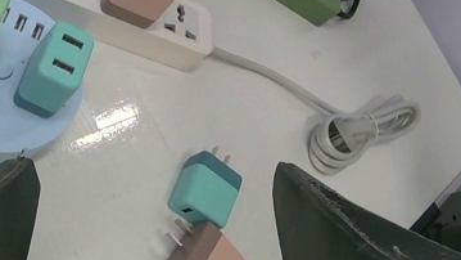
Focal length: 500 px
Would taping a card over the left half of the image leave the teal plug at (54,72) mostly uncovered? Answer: no
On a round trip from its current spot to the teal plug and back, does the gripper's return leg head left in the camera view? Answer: no
